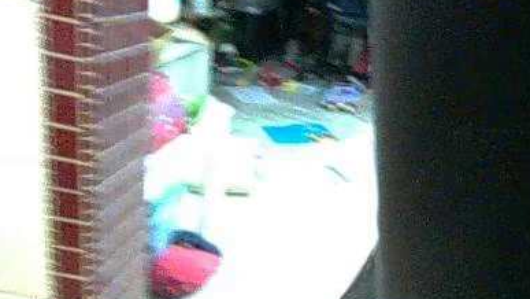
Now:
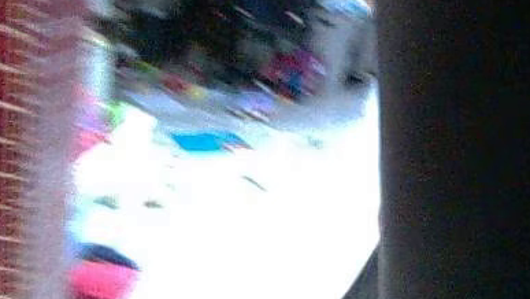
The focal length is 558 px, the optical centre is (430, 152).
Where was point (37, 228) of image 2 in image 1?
[113, 214]
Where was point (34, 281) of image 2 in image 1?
[114, 264]
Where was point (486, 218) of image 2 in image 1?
moved
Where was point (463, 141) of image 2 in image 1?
moved
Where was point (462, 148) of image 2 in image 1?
moved
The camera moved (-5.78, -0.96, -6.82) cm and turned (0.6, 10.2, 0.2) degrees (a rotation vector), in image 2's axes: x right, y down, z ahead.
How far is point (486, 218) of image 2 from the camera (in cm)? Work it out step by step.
Same point in image 1: it moved, so can't triangulate
Depth: about 6.2 cm
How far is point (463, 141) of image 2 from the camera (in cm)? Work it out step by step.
Same point in image 1: it moved, so can't triangulate
Depth: about 6.0 cm
